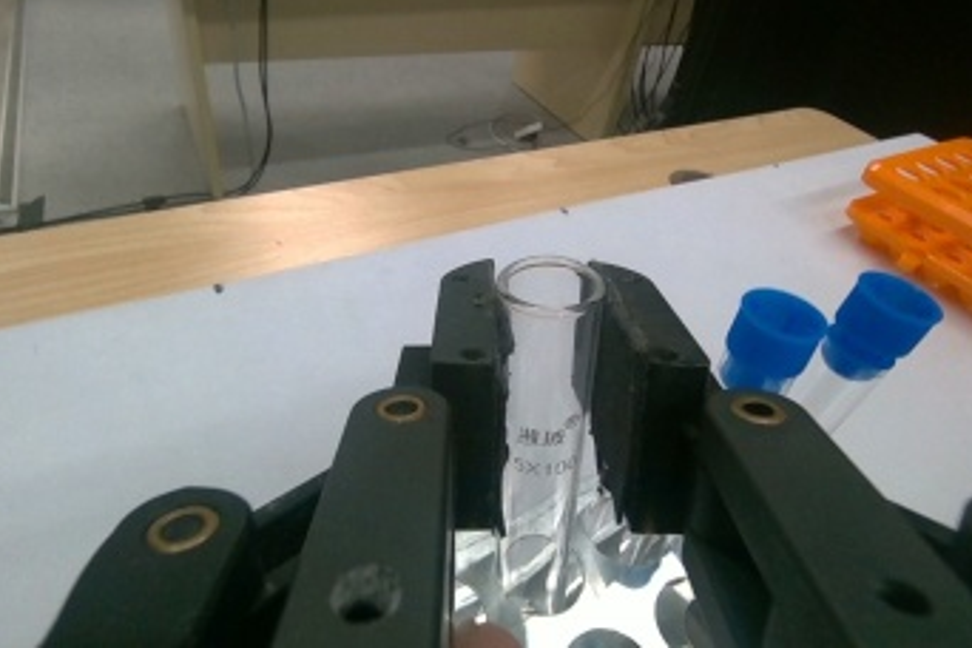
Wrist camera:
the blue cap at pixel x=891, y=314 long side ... 2 centimeters.
